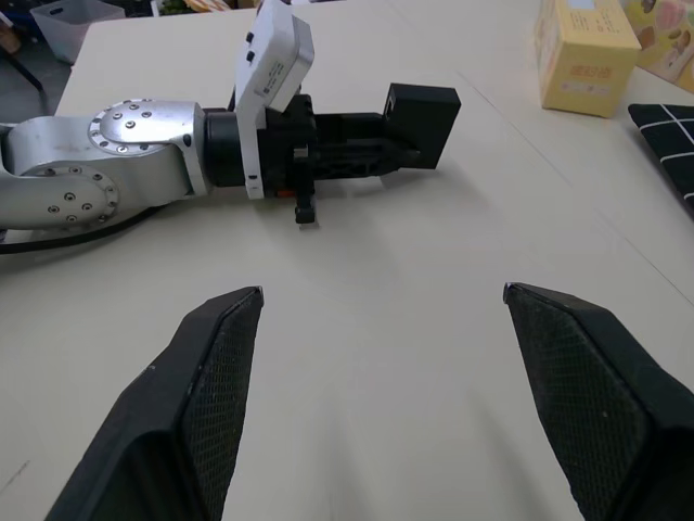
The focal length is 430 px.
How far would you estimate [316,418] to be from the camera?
0.195m

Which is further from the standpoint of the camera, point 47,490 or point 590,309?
point 47,490

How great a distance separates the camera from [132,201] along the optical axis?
0.267 meters

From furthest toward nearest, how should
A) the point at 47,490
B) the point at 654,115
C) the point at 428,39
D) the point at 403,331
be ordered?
the point at 428,39 > the point at 654,115 > the point at 403,331 > the point at 47,490

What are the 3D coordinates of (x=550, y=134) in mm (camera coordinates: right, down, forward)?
(178, -109, 360)

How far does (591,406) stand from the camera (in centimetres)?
6.9

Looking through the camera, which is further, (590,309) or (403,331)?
(403,331)

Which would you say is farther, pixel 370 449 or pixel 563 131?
pixel 563 131

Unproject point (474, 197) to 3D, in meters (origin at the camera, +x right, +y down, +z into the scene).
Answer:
(0.095, -0.046, 0.304)

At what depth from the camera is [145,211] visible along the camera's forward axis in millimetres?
280

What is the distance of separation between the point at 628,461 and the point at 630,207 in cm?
29.9

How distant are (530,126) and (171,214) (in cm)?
30.2

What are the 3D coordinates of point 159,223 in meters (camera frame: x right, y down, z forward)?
(-0.118, -0.025, 0.276)

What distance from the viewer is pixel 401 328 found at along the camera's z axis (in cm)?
22.9

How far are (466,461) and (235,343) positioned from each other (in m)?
0.144

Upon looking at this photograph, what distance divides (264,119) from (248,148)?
2.0 cm

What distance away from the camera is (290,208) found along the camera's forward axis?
28.9 centimetres

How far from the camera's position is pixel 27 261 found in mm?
256

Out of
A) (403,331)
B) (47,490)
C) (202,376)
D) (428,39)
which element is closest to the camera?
(202,376)

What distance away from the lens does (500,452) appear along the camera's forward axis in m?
0.185

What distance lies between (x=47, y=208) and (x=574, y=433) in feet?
0.931

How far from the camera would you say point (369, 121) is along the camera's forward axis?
286 millimetres

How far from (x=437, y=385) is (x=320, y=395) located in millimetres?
57
